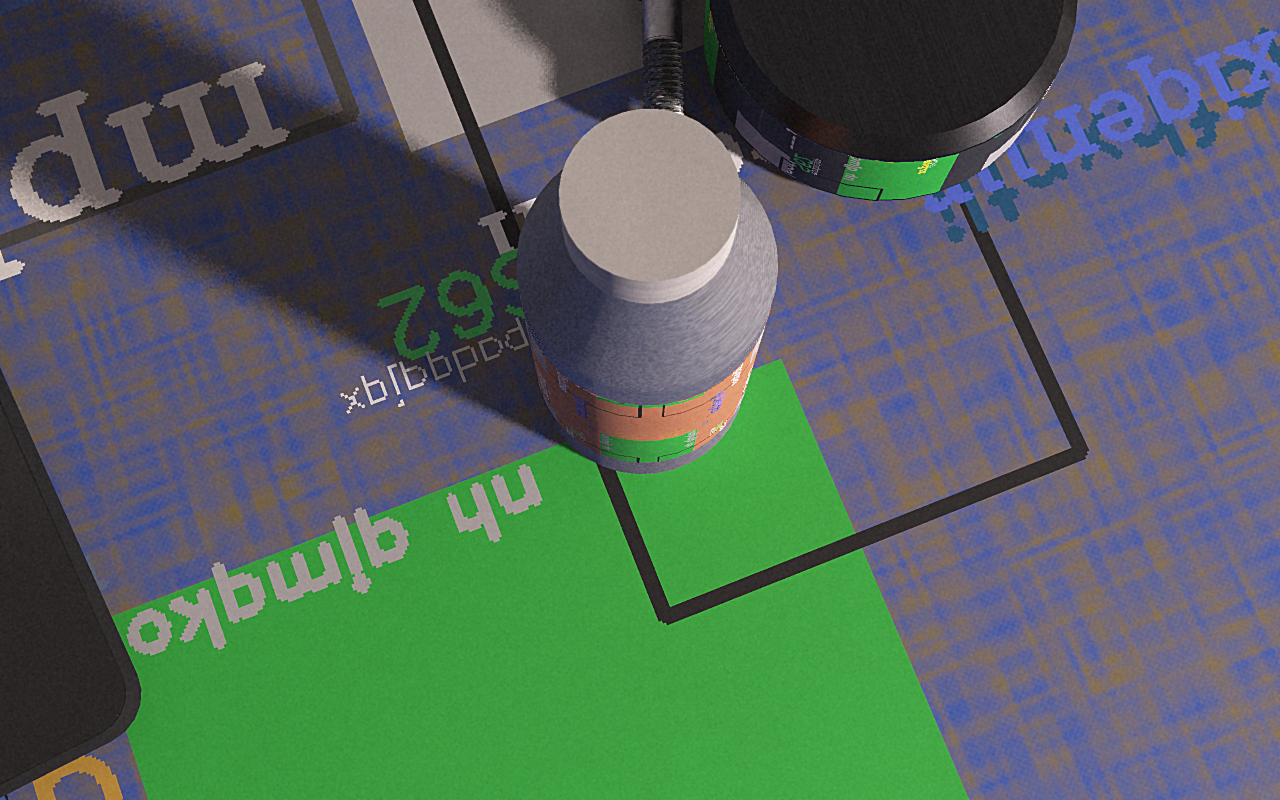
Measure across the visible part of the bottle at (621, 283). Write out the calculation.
Real size ~ 4.7 cm
Edge pixels: (517, 251), (764, 328)
Size in pixels = sqrt((764 - 517)**2 + (328 - 251)**2) = 259 px
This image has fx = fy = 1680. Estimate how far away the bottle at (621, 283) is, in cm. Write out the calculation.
Depth = focal length * real size / size in pixels = 1680 * 4.7 / 259 = 30.5 cm
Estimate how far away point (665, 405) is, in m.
0.321
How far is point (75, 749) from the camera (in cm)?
37.0
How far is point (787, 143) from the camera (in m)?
0.387
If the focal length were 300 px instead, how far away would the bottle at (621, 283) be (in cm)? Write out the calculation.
Depth = focal length * real size / size in pixels = 300 * 4.7 / 259 = 5.4 cm
